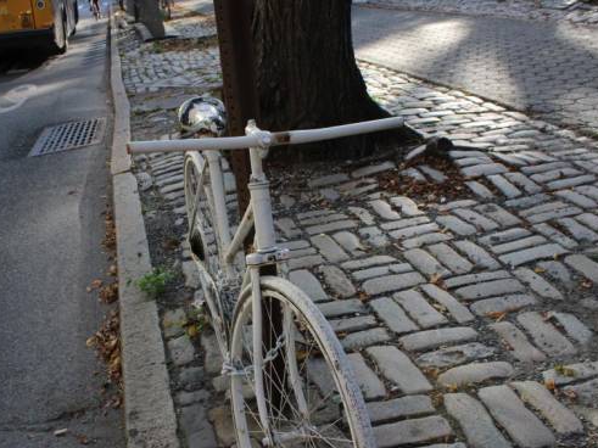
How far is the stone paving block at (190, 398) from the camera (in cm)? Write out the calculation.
Edges: (175, 399), (210, 394)
True span ≈ 16.2 cm
Span in the image = √((210 - 175)² + (399 - 394)²) = 35 px
Focal length ≈ 690 px
Depth = focal length × true span / span in the image = 690 × 16.2 / 35 = 319.4 cm
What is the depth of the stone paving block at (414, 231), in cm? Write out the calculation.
Edges: (391, 236), (438, 225)
True span ≈ 31.5 cm
Span in the image = √((438 - 391)² + (236 - 225)²) = 48 px
Depth = focal length × true span / span in the image = 690 × 31.5 / 48 = 452.8 cm
